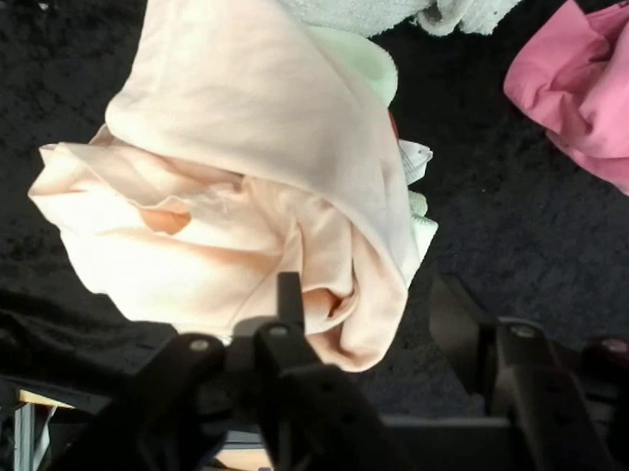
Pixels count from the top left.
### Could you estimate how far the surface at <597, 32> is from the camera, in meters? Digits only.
0.350

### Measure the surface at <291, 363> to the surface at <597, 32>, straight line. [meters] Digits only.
0.347

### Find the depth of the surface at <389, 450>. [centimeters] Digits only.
7.9

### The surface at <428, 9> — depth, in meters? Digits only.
0.317

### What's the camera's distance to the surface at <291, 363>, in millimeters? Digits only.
103

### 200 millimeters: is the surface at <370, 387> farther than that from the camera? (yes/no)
Yes.

